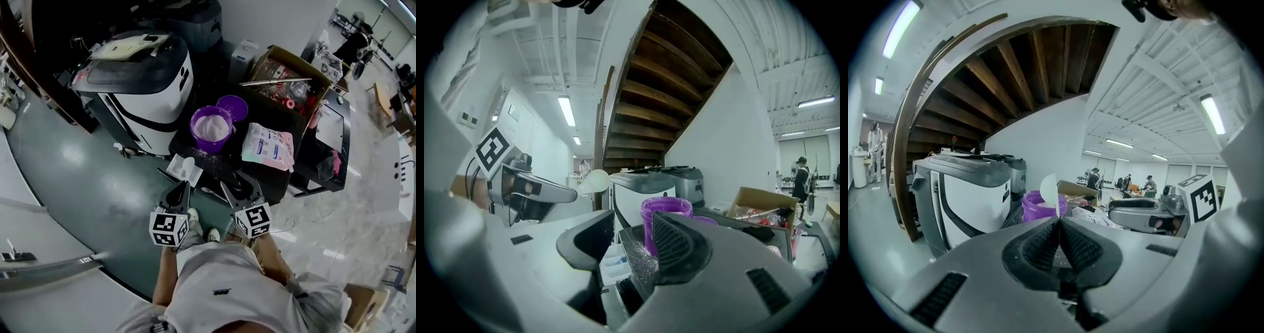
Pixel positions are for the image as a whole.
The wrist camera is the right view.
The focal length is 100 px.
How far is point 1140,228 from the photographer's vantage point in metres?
0.111

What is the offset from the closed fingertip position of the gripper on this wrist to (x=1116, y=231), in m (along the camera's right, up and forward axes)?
(0.038, 0.004, -0.048)

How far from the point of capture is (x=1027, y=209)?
0.298m

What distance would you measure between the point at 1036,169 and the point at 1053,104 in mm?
1140

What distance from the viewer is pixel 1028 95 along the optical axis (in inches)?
45.40

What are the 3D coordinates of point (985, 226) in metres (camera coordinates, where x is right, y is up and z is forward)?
(-0.395, -0.327, 0.428)

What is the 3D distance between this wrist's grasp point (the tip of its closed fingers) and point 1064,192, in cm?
117.7

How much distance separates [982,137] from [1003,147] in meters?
0.499

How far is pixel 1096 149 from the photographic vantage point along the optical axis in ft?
13.923

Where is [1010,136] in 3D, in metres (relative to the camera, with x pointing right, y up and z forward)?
(-0.813, 0.544, 1.564)

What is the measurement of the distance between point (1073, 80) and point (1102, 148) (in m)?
3.585

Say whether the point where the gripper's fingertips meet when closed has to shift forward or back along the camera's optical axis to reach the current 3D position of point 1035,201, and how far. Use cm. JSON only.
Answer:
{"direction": "forward", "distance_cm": 31.1}

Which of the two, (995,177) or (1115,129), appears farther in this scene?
(1115,129)

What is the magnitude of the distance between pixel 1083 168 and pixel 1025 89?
4.119 metres

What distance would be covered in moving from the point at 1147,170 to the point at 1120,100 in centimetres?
427.9

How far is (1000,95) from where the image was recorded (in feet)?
2.962

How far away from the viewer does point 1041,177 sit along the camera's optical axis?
160.8cm

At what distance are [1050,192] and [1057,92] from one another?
1702mm

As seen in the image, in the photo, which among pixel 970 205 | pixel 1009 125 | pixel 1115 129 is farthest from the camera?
pixel 1115 129

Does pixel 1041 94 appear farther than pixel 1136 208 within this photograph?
Yes

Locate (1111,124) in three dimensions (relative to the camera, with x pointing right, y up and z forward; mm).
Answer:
(1577, 1277, 2517)

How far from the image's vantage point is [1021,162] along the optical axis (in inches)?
49.38

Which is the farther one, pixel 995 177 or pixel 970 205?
pixel 995 177

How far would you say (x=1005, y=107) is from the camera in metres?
1.127

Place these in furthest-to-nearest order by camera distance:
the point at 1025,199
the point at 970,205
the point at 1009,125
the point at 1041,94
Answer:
1. the point at 1009,125
2. the point at 1041,94
3. the point at 970,205
4. the point at 1025,199

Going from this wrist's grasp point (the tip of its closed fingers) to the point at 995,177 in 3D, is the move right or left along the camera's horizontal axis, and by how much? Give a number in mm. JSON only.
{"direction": "left", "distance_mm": 359}

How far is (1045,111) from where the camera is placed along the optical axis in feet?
4.987
